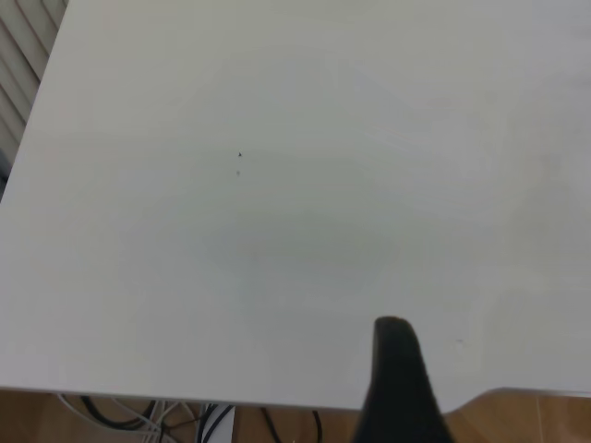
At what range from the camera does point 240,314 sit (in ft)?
1.614

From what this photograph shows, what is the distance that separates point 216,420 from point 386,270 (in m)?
0.914

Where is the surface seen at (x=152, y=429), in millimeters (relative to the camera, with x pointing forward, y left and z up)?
(1285, 335, -455)

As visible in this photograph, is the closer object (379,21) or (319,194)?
(319,194)

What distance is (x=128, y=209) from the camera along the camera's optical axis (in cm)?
53.9

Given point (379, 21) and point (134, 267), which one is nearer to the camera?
point (134, 267)

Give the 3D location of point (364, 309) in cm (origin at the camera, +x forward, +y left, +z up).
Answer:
(49.2, -5.4, -7.1)

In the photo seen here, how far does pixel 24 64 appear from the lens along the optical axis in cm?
69.0

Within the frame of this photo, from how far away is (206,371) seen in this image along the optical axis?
0.471 metres

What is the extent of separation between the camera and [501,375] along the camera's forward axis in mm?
466

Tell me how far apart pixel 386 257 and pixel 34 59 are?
0.494 meters

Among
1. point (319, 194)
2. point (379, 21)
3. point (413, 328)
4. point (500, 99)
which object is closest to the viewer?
point (413, 328)

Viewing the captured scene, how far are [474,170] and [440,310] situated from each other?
0.150 metres

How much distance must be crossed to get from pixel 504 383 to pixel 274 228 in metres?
0.237

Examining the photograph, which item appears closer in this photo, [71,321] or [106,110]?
[71,321]

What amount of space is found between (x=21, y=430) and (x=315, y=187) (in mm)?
1103

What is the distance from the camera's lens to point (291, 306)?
494mm

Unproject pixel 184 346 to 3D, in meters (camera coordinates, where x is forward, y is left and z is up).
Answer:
(0.480, 0.099, -0.100)

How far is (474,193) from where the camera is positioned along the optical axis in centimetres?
54.1

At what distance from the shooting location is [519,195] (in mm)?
540

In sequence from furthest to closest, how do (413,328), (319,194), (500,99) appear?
(500,99), (319,194), (413,328)

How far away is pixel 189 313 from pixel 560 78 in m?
0.449

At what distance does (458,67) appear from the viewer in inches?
23.99
